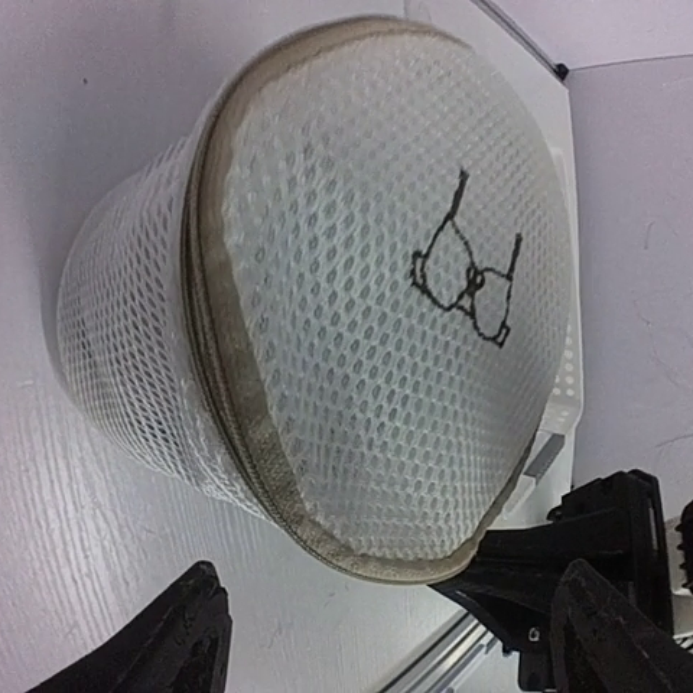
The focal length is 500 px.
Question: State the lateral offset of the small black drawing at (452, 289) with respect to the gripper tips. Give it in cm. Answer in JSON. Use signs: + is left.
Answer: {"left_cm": -1.6}

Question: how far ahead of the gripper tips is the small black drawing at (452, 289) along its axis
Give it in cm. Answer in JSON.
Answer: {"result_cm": 6.1}

